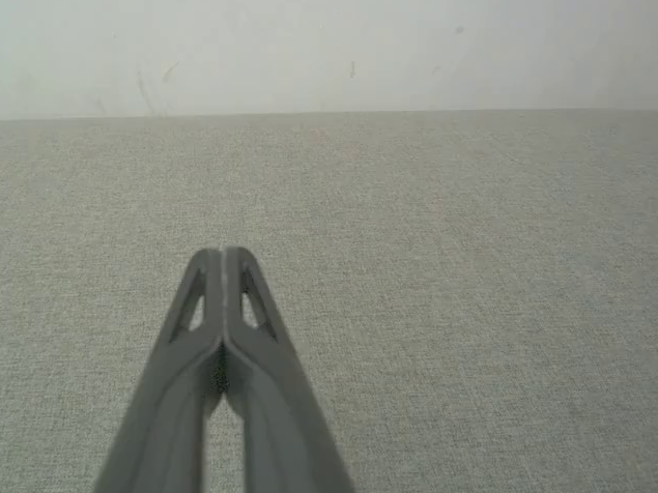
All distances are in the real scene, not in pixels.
### Give an estimate of the distance between the spot at pixel (239, 91) and the spot at pixel (449, 162).
32.6 cm

### Give an estimate of the distance between the spot at pixel (304, 123) and the spot at pixel (20, 253).
26.2 cm

### Give an estimate of the distance between the spot at pixel (490, 92) and the spot at pixel (471, 308).
48.9 cm

### Could you estimate how far the spot at pixel (490, 92) is from the camera?
69.2 cm

### What is the distance between the camera and the spot at pixel (304, 123)?
45.3 cm

### I want to know how far the spot at pixel (471, 308) is from the camera.
28.5 cm

### From where this photo was taken, how far away is the spot at pixel (20, 253)?
28.4 cm

### What is the depth value of the spot at pixel (239, 91)?
62.1 cm

